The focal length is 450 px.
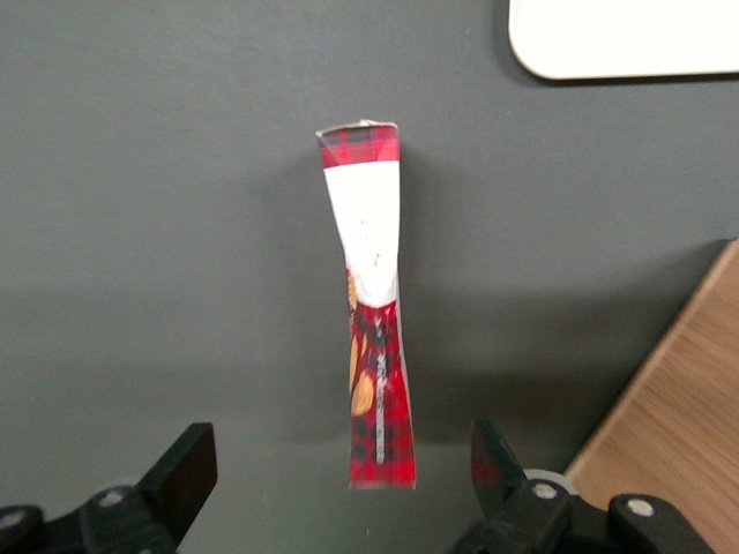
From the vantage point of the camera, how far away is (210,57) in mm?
305

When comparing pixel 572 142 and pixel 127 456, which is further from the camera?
pixel 127 456

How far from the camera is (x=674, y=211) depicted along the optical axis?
321 millimetres

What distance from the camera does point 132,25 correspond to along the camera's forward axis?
0.990 ft

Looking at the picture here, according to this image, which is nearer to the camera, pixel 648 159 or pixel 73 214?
pixel 648 159

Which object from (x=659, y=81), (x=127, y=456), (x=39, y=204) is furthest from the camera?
(x=127, y=456)

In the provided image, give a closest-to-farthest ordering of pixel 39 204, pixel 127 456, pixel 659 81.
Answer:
1. pixel 659 81
2. pixel 39 204
3. pixel 127 456

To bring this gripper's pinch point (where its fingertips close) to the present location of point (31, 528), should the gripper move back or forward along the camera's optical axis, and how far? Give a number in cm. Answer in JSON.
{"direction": "back", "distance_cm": 6.9}

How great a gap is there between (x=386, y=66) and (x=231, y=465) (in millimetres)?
342

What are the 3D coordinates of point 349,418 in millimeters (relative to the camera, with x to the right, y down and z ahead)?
(-19, 112, 370)

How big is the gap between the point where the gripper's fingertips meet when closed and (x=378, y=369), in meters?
0.079

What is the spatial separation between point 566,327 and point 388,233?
0.637ft

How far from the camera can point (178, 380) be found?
0.366 metres

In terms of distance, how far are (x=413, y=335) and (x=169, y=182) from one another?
0.216 metres

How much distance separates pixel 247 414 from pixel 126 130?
237mm

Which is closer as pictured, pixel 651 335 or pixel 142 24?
pixel 142 24

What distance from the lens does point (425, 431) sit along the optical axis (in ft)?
1.216

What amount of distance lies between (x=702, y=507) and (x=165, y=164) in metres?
0.404

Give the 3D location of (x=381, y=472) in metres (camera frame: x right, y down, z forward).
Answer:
(0.005, 0.109, 0.257)

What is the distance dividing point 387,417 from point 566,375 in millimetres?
180

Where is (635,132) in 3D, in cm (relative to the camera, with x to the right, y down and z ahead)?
(18.3, -10.5, 30.9)

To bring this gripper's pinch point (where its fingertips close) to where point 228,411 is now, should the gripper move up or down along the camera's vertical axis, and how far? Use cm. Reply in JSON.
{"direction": "down", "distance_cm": 5.5}

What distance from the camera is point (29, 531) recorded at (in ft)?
0.309

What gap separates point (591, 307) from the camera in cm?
34.0

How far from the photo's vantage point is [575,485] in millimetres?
345

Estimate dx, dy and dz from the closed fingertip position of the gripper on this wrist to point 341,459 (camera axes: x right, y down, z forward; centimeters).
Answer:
(-1.5, 9.8, 21.7)

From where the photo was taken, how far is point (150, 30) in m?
0.302
